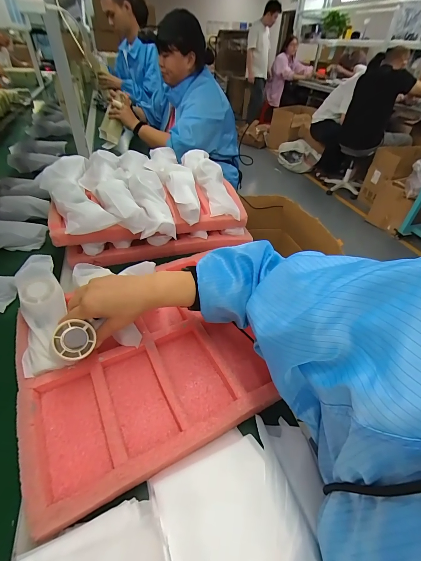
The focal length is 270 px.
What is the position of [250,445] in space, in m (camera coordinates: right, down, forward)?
(0.047, 0.195, 0.323)

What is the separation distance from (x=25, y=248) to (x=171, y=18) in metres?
0.90

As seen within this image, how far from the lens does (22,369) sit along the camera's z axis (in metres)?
0.38

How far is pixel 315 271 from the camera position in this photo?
1.002ft

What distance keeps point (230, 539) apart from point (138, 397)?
18.7cm

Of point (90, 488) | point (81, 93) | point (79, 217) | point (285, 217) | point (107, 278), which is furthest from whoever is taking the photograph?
point (81, 93)

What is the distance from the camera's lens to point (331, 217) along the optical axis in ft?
6.83

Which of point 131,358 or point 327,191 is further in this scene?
point 327,191

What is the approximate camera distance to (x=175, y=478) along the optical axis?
0.968 ft

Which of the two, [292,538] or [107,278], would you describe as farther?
[107,278]

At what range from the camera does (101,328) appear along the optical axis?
377 millimetres

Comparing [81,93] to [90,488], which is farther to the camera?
[81,93]

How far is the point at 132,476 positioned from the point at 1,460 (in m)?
0.40

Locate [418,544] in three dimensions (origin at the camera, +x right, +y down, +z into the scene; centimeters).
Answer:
(11.7, 15.0, 15.5)

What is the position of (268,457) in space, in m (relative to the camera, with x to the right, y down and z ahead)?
(0.067, 0.204, 0.315)

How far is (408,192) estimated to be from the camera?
1.92 meters

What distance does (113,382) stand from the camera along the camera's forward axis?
1.273ft

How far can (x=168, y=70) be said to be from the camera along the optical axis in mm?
1068

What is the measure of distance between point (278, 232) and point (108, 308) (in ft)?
4.09

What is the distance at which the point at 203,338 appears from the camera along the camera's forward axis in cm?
43.7

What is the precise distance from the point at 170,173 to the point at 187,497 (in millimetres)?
587

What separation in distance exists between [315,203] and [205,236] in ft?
6.69

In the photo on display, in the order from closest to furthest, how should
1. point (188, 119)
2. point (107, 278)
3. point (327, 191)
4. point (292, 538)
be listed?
point (292, 538)
point (107, 278)
point (188, 119)
point (327, 191)
